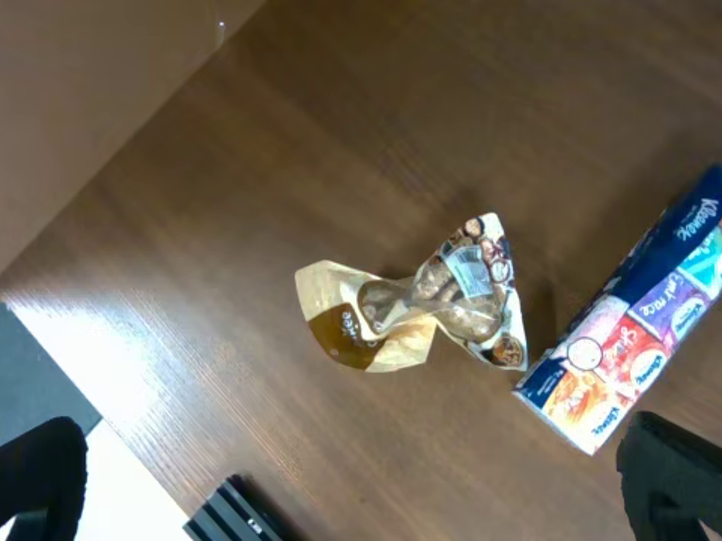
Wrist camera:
Between point column 65, row 233 and point column 507, row 304, the object deeper in the scene is point column 65, row 233.
The distance between the lens and point column 273, row 359 is 49.7 cm.
Looking through the camera, point column 436, row 80 is about 53.5 cm away.
A string stretched from point column 273, row 359 to point column 303, row 404 would measure 5.5 cm.
The camera's distance to point column 121, row 62 comes out to 50.5 cm.
Point column 303, row 404 lies at roughly 48.3 cm from the camera.
The segment joining point column 65, row 233 and point column 121, row 62 has a length of 20.5 cm.
